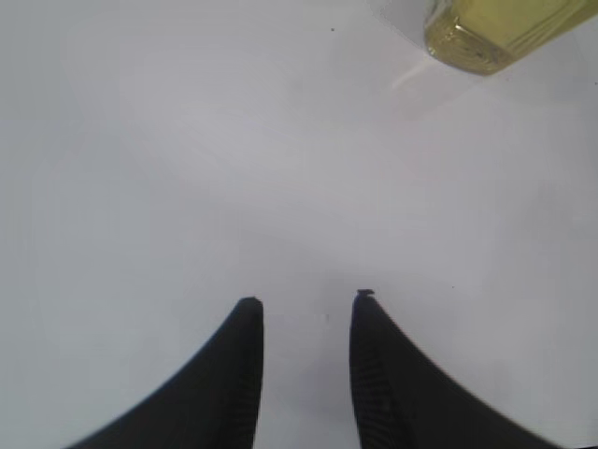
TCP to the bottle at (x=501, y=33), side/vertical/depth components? right 10.8 centimetres, up 7.2 centimetres, forward 17.4 centimetres
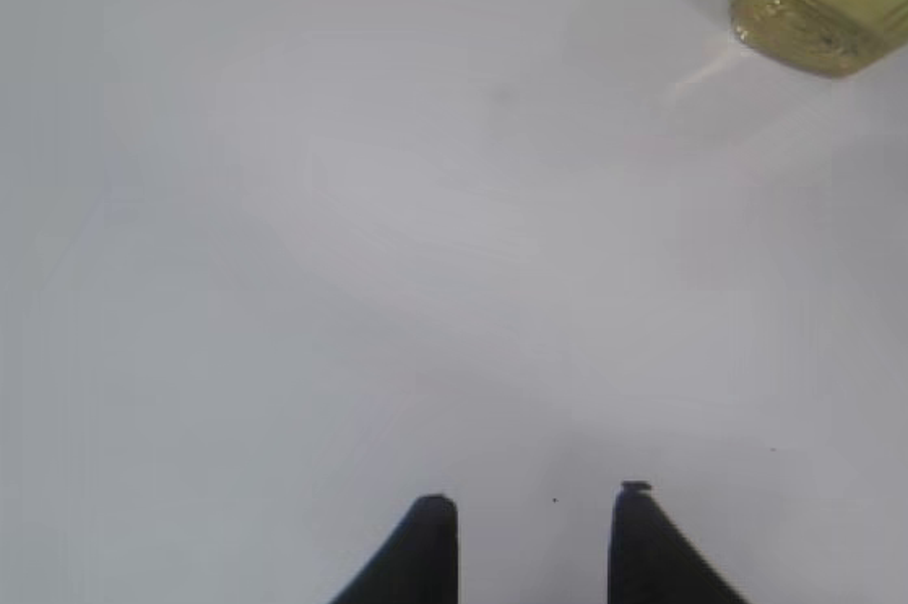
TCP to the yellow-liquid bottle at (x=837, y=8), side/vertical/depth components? right 10.0 centimetres, up 8.0 centimetres, forward 18.4 centimetres
